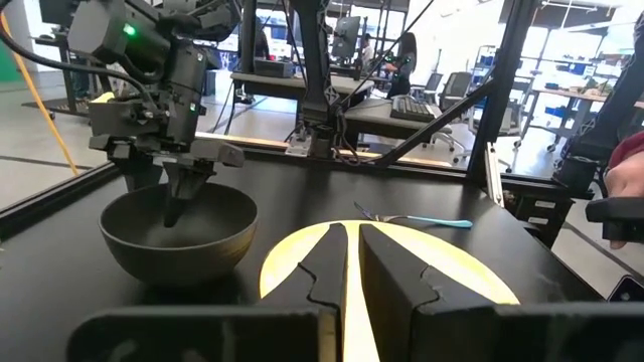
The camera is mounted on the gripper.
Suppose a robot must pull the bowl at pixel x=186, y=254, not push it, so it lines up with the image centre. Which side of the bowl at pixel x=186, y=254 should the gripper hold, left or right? right
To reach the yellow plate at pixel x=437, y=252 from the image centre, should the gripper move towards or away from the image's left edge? away from
